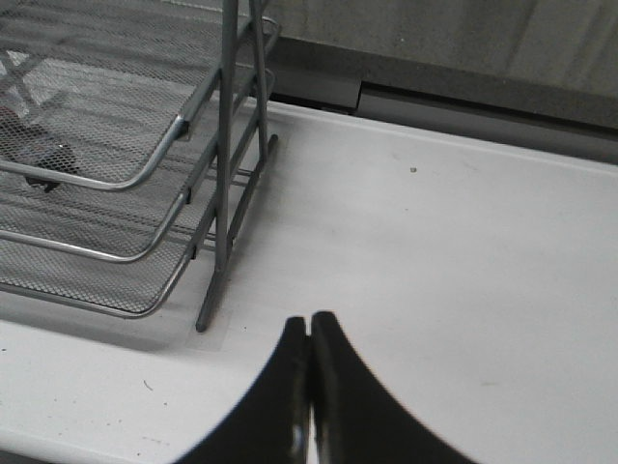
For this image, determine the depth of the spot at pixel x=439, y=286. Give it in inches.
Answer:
18.0 inches
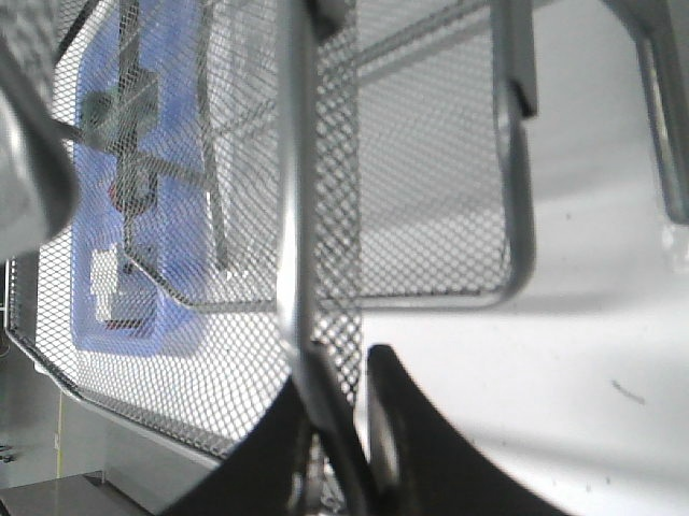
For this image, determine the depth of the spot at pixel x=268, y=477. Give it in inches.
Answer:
2.7 inches
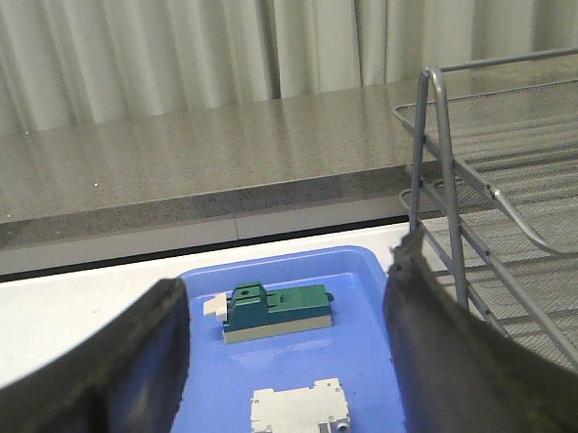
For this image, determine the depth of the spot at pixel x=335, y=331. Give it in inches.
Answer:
20.5 inches
